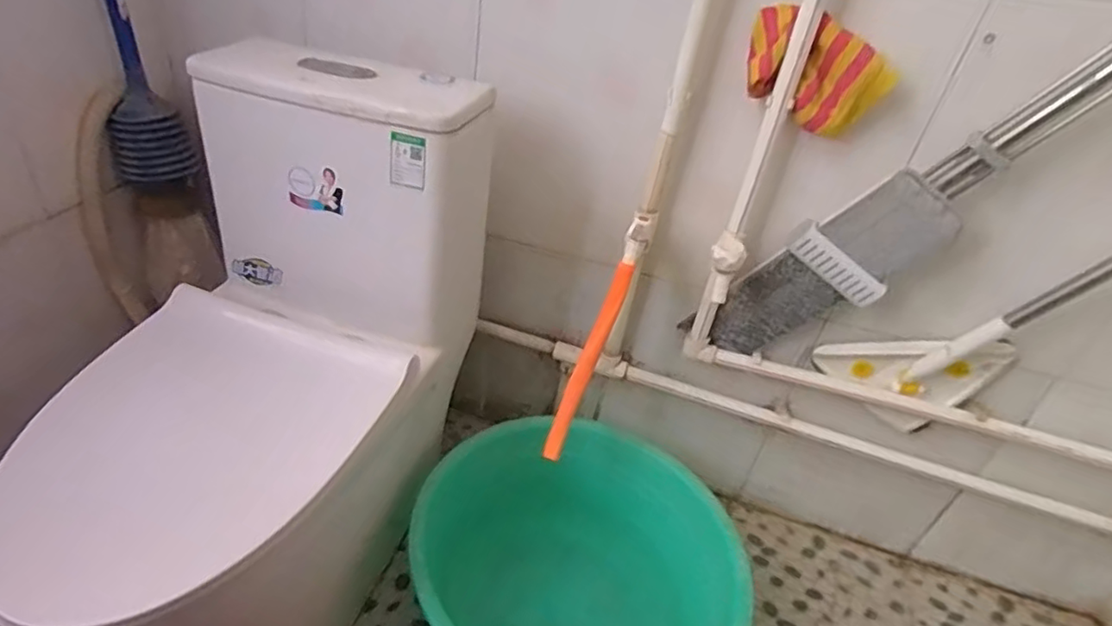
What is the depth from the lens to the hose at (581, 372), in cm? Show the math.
Edges: (629, 260), (546, 459)
Actual span across the view ~ 31.7 cm
Apparent span = sqrt((629 - 546)**2 + (459 - 260)**2) = 216 px
Focal length ~ 610 px
Distance = focal length * actual span / apparent span = 610 * 31.7 / 216 = 89.5 cm
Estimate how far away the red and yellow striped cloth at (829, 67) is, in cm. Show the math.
Edges: (756, 17), (887, 96)
Actual span across the view ~ 18.5 cm
Apparent span = sqrt((887 - 756)**2 + (96 - 17)**2) = 153 px
Distance = focal length * actual span / apparent span = 610 * 18.5 / 153 = 73.8 cm
